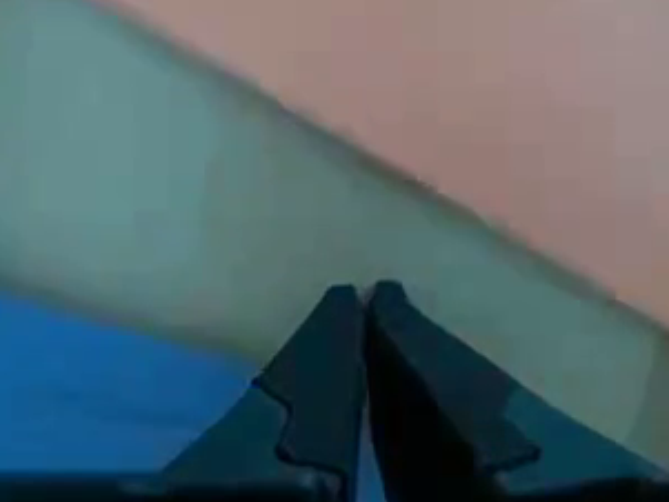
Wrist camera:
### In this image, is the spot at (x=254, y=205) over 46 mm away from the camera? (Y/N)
Y

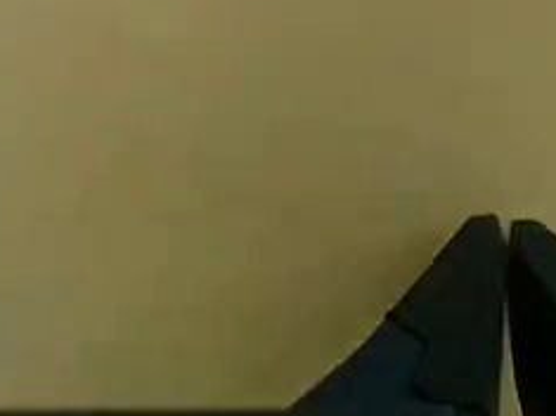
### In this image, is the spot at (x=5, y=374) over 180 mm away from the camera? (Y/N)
N

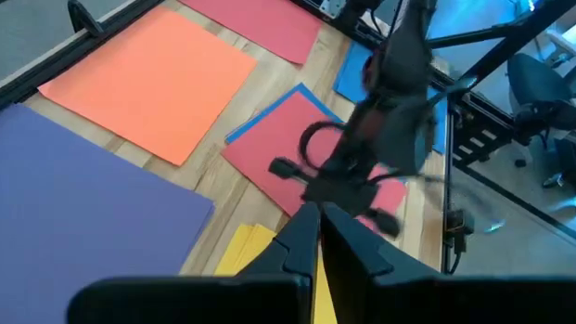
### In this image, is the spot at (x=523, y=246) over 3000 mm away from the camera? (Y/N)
N

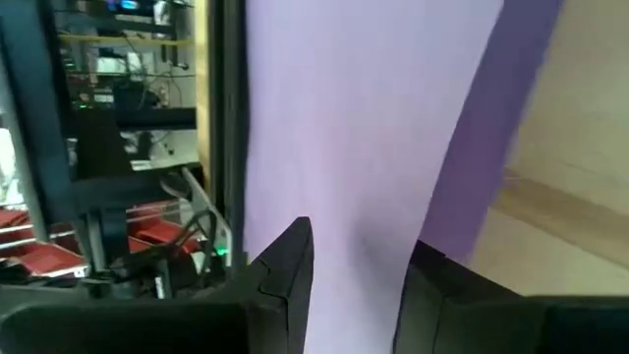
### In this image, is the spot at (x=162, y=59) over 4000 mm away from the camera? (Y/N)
N

